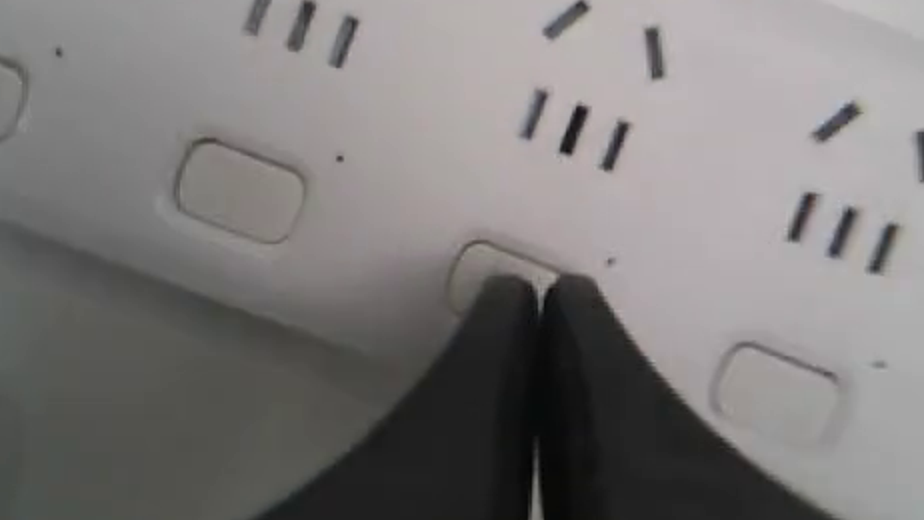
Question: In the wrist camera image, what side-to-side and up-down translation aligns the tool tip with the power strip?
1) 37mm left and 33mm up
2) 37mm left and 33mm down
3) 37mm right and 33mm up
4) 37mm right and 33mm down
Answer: 1) 37mm left and 33mm up

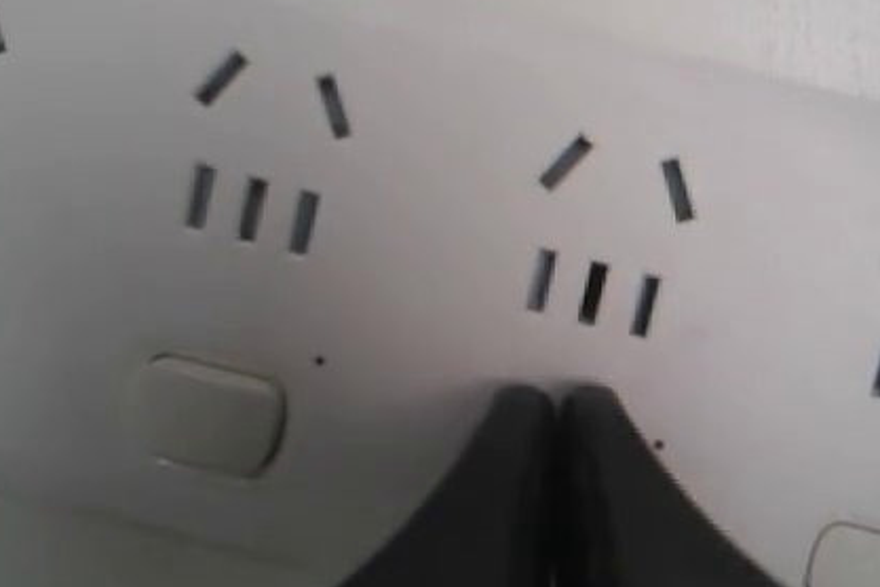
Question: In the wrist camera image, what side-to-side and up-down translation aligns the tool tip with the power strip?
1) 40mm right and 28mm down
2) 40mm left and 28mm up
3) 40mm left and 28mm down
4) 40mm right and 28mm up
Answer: 2) 40mm left and 28mm up

